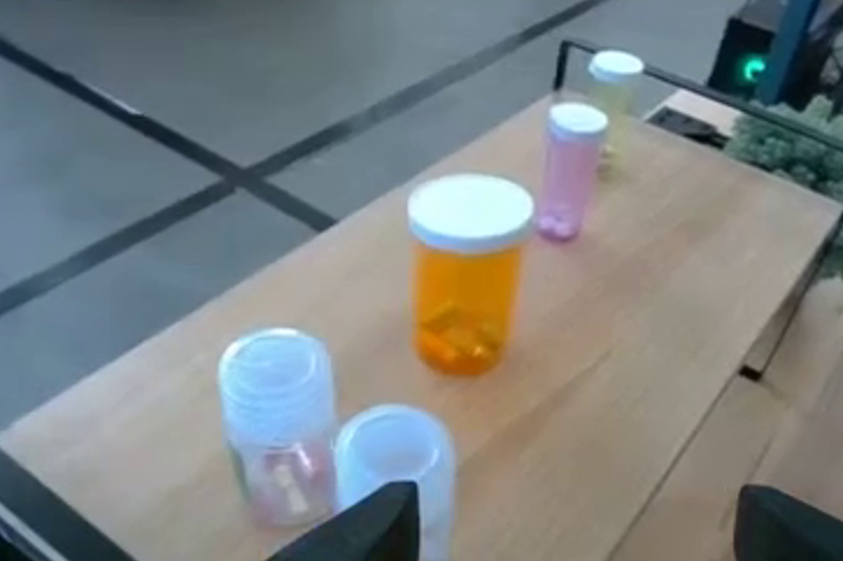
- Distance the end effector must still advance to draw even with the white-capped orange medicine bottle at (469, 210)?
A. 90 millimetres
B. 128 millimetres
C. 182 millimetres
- C. 182 millimetres
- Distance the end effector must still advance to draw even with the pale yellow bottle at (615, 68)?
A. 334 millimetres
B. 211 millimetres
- A. 334 millimetres
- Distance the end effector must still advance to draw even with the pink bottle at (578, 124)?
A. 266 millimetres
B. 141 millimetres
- A. 266 millimetres
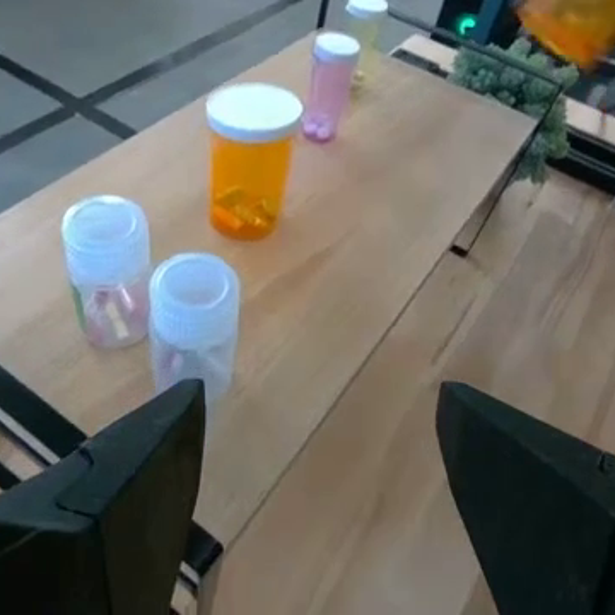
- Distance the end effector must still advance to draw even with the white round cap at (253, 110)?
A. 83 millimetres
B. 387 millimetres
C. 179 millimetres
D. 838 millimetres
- C. 179 millimetres
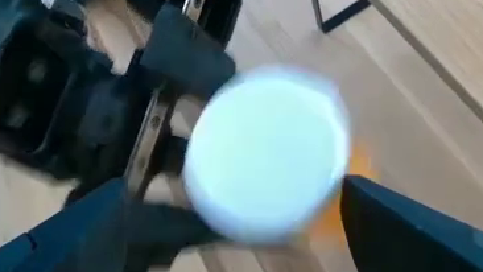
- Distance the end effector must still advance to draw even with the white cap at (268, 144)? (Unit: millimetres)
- 8 millimetres
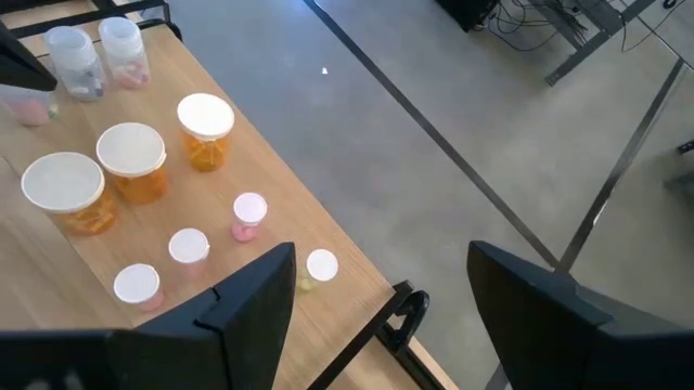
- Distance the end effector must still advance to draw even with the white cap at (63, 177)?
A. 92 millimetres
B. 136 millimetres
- B. 136 millimetres
